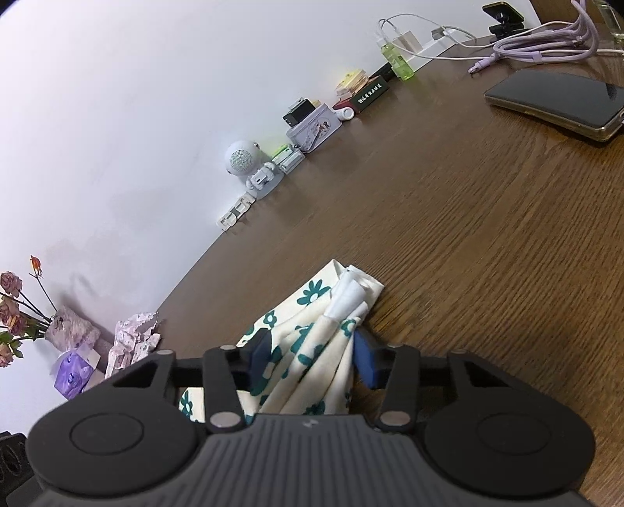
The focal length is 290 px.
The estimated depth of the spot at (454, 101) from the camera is 290 mm.
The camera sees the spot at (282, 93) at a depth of 593 mm.
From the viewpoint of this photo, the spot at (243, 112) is 593 mm away.
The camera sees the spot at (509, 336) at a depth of 107 mm.
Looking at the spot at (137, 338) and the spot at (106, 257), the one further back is the spot at (106, 257).
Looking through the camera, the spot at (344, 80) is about 587 mm away.
